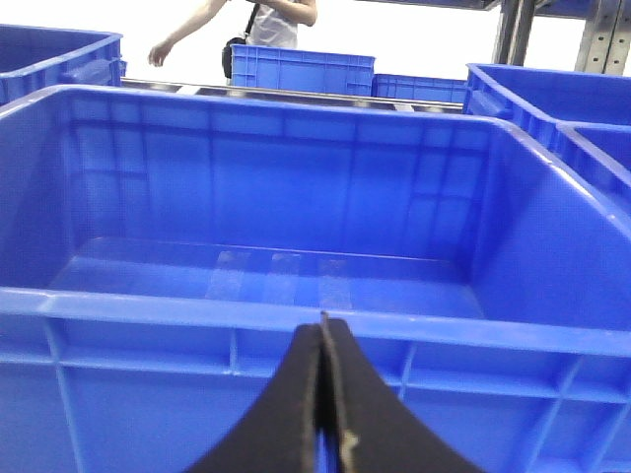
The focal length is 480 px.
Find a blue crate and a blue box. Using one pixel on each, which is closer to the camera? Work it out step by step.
Blue crate: at (259, 66), depth ≈ 113.5 cm
Blue box: at (34, 49), depth ≈ 68.1 cm
Comparison: 68.1 < 113.5
Closer: blue box
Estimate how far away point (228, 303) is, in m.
0.182
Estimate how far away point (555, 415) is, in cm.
20.0
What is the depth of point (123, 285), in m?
0.428
